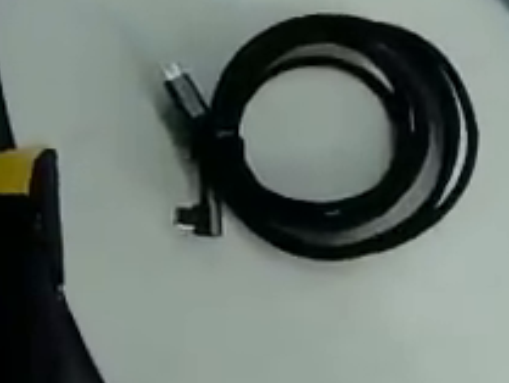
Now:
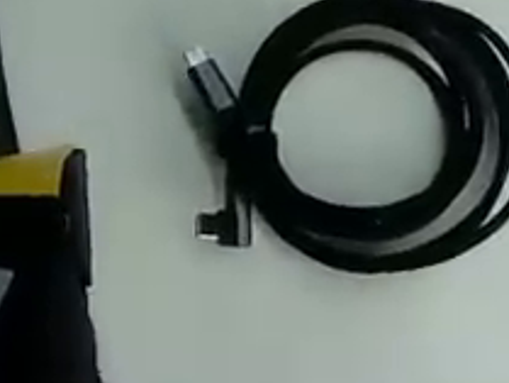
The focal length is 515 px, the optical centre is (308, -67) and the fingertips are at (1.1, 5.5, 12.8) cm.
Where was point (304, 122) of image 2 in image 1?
[267, 128]
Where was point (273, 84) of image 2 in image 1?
[241, 95]
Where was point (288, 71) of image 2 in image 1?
[253, 84]
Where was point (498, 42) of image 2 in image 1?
[440, 58]
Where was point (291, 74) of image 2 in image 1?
[256, 86]
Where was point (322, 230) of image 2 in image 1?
[285, 222]
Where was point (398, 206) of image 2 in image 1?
[352, 200]
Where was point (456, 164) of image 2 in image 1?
[404, 164]
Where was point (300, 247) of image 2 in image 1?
[266, 237]
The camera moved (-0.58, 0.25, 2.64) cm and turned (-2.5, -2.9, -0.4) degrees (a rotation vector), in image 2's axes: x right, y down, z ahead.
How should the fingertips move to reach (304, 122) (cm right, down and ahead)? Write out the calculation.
Match in image 1: (267, 128)
Lens distortion: too large to triangulate
Depth by eye ≈ 17.6 cm
Right of the camera ≈ -0.1 cm
Down from the camera ≈ 6.8 cm
From the fingertips = (right, down, depth) − fingertips = (-0.1, 6.8, 17.6) − (1.1, 5.5, 12.8) = (-1.2, 1.3, 4.8) cm
Would the fingertips close on that exact spot? no
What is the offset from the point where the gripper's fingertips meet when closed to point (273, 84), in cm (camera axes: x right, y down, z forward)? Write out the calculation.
Match in image 1: (241, 95)
Lens distortion: too large to triangulate
Depth by eye ≈ 17.4 cm
Right of the camera = (x − centre x) × depth ÷ focal length = (273 − 308) × 17.4 ÷ 515 = -1.2 cm
Down from the camera = (y − centre y) × depth ÷ focal length = (84 − (-67)) × 17.4 ÷ 515 = 5.1 cm
From the fingertips = (right, down, depth) − fingertips = (-1.2, 5.1, 17.4) − (1.1, 5.5, 12.8) = (-2.3, -0.4, 4.6) cm
Would the fingertips close on that exact spot? no
